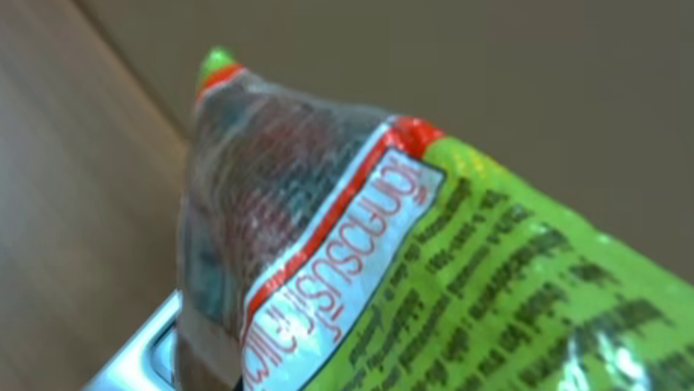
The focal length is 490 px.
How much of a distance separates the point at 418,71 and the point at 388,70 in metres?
0.02

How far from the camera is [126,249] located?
36.8cm

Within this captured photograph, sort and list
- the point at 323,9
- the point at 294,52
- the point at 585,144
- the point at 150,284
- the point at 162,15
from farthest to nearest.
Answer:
the point at 162,15 → the point at 150,284 → the point at 294,52 → the point at 323,9 → the point at 585,144

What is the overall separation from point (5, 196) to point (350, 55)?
268mm

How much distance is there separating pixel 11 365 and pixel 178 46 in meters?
0.28

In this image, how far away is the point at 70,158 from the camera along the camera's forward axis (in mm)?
375

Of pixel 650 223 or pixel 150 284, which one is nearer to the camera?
pixel 650 223

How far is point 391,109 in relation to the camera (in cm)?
32.3

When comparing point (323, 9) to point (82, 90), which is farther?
point (82, 90)

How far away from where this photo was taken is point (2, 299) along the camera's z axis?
0.30 m

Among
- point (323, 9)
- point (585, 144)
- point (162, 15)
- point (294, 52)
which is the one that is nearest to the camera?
point (585, 144)

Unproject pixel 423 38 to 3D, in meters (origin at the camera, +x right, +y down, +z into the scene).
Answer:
(0.042, -0.089, 0.290)

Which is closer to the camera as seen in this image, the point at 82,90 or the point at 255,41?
the point at 255,41

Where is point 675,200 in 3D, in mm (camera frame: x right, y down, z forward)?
(158, 3, 259)

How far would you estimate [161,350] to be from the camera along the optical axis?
0.28 m

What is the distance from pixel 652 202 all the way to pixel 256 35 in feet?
0.87

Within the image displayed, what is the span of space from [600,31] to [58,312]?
1.187ft

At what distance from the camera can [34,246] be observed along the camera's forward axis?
1.080 feet

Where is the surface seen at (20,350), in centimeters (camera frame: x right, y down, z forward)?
(-21.5, 10.2, 29.5)

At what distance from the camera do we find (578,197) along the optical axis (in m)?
0.28

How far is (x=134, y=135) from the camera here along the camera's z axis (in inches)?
16.48

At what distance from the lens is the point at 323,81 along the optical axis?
342 mm

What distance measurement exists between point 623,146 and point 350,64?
16.0 centimetres
